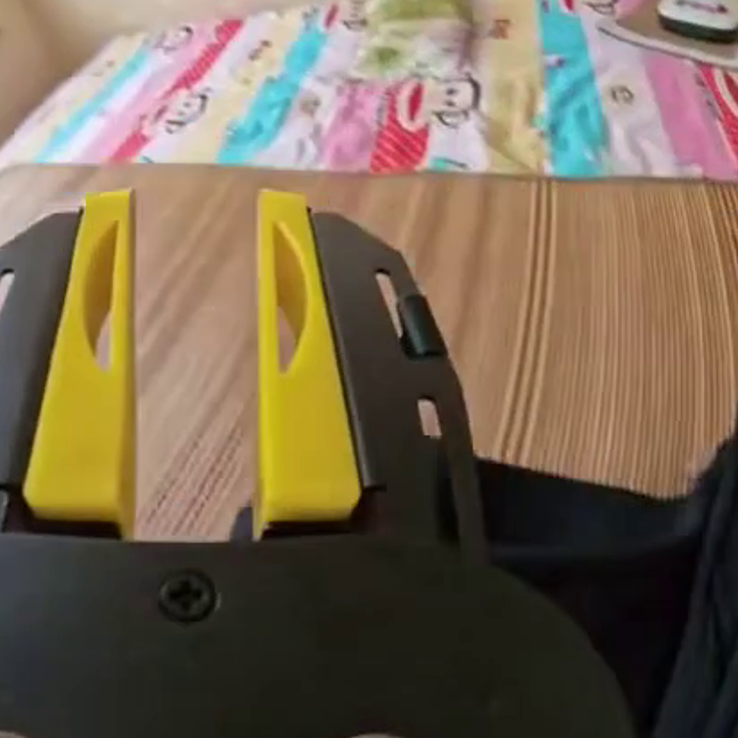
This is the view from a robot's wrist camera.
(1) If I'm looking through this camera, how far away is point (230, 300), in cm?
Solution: about 74.5 centimeters
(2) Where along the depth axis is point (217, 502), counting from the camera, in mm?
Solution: about 586 millimeters
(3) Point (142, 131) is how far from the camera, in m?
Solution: about 1.053 meters
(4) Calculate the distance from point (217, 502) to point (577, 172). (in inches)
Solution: about 27.7 inches
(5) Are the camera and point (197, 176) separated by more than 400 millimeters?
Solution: yep
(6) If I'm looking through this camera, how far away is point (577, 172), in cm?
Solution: about 75.5 centimeters
